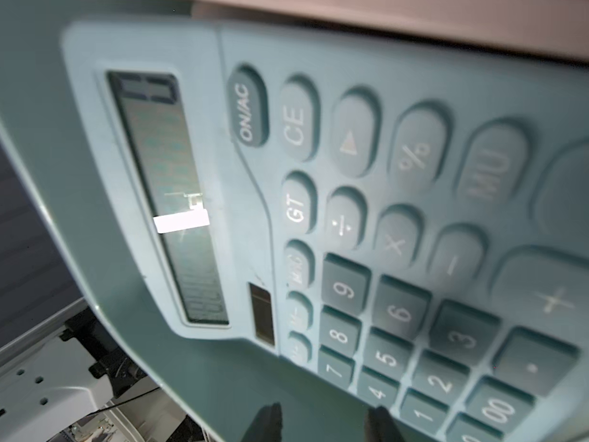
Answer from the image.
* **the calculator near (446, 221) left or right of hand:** right
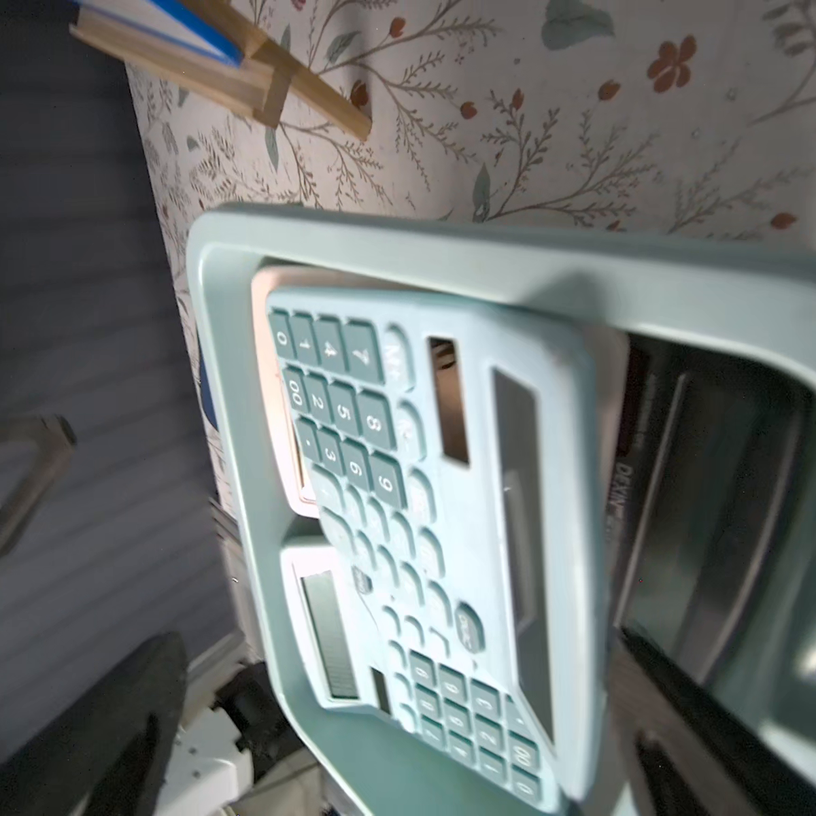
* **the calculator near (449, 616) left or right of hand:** right
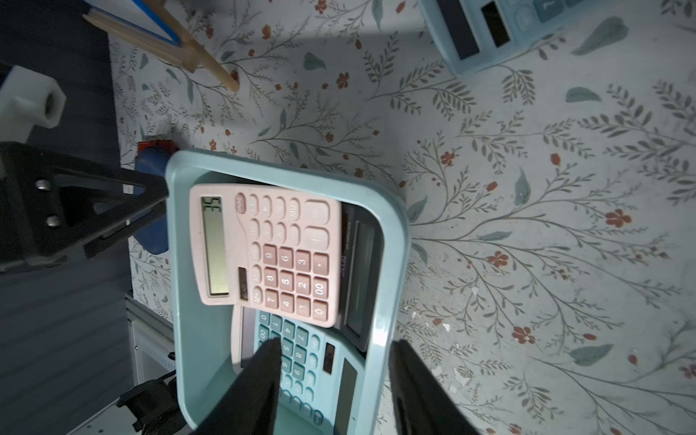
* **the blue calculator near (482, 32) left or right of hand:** right
